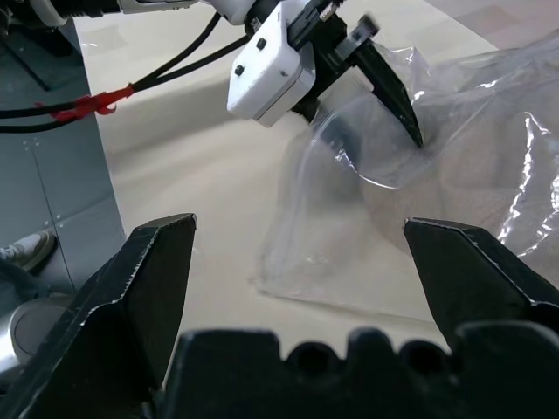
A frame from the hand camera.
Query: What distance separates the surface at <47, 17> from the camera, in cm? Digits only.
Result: 22.2
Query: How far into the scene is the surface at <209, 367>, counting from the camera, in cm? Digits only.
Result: 4.6
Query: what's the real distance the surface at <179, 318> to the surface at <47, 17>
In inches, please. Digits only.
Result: 9.6
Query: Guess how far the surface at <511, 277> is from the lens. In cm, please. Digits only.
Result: 6.2
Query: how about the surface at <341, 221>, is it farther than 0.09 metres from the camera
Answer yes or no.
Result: Yes.
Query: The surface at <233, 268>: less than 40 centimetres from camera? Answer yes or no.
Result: Yes.
